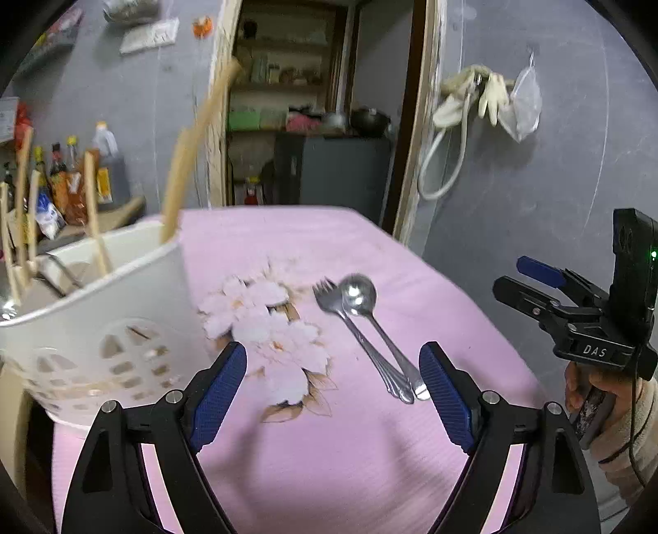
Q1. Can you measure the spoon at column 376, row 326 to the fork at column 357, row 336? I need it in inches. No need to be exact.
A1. 1 in

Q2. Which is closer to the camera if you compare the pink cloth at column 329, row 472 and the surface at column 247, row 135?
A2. the pink cloth at column 329, row 472

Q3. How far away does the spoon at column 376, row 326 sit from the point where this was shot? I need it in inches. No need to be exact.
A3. 10 in

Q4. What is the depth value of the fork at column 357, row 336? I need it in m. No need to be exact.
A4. 0.24 m

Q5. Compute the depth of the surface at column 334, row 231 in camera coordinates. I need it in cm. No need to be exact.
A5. 43 cm

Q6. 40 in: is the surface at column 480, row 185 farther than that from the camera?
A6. no

